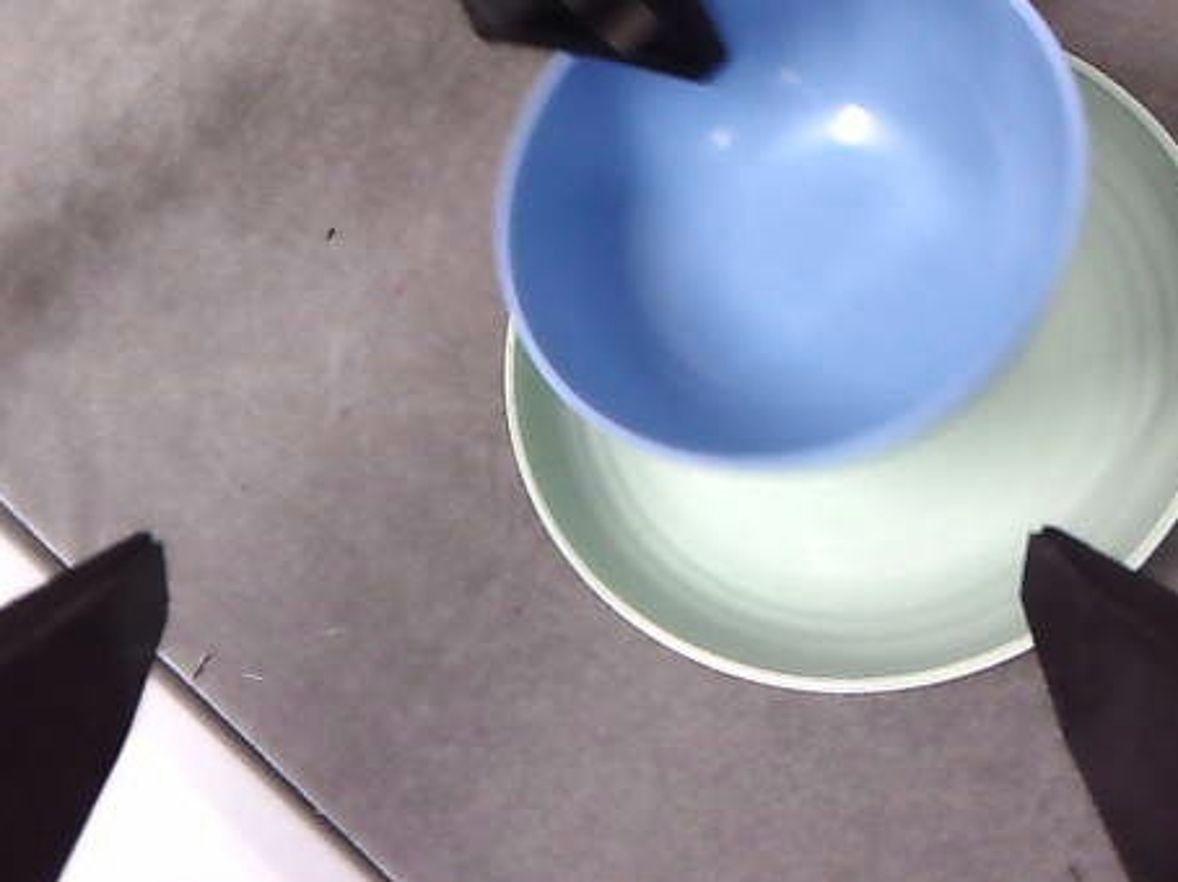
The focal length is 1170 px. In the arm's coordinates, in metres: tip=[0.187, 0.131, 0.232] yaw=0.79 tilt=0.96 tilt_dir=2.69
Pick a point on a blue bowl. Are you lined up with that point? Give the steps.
Blue bowl: pixel (771, 265)
Where the gripper would land if it went straight down: (941, 791)
Offset right in the picture ≈ -0.021 m
Offset up in the picture ≈ 0.132 m
Picture right, in the arm's axes = (cos(yaw), sin(yaw)) = (cos(0.79), sin(0.79)) = (0.704, 0.710)
Picture up, in the arm's axes = (-sin(yaw), cos(yaw)) = (-0.710, 0.704)
Move = offset right × picture right + offset up × picture up = -0.021 × (0.704, 0.710) + 0.132 × (-0.710, 0.704) = (-0.109, 0.078) m
Target = tip + move = (0.187, 0.131) + (-0.109, 0.078) = (0.078, 0.209) m
Length of the move = √((-0.109)² + 0.078²) = 0.134 m
Lined up (within 0.02 m)? 0.134 ≥ 0.02, so no
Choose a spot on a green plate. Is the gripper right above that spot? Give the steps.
Green plate: pixel (852, 577)
Where the gripper would land if it went straight down: (941, 791)
Offset right in the picture ≈ -0.015 m
Offset up in the picture ≈ 0.052 m
Picture right, in the arm's axes = (cos(yaw), sin(yaw)) = (cos(0.79), sin(0.79)) = (0.704, 0.710)
Picture up, in the arm's axes = (-sin(yaw), cos(yaw)) = (-0.710, 0.704)
Move = offset right × picture right + offset up × picture up = -0.015 × (0.704, 0.710) + 0.052 × (-0.710, 0.704) = (-0.047, 0.026) m
Target = tip + move = (0.187, 0.131) + (-0.047, 0.026) = (0.140, 0.157) m
Length of the move = √((-0.047)² + 0.026²) = 0.054 m
Lined up (within 0.02 m)? 0.054 ≥ 0.02, so no
